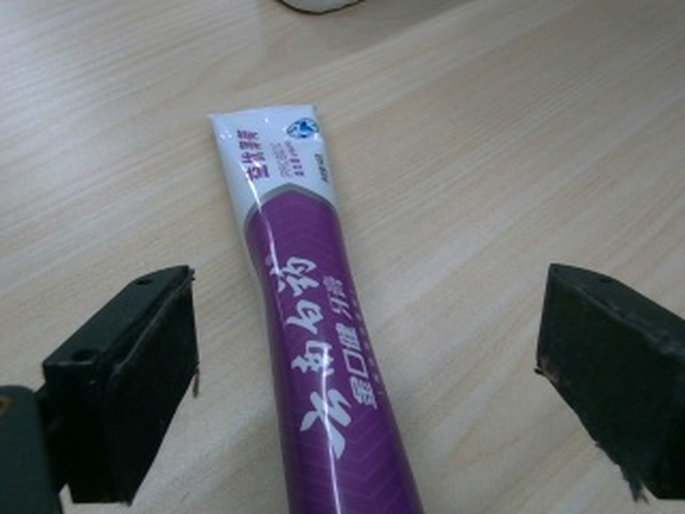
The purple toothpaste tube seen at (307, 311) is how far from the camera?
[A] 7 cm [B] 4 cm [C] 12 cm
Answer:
C
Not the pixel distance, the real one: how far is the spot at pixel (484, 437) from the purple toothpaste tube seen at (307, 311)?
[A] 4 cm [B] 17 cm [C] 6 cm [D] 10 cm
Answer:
C
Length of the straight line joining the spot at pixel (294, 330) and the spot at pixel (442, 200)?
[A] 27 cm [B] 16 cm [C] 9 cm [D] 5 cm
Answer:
C
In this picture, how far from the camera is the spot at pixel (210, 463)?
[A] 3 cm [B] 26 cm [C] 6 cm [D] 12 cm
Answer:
D
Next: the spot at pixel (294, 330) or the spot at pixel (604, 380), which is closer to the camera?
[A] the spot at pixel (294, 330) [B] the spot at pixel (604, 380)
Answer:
B
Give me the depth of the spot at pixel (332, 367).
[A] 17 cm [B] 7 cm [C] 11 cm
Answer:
C
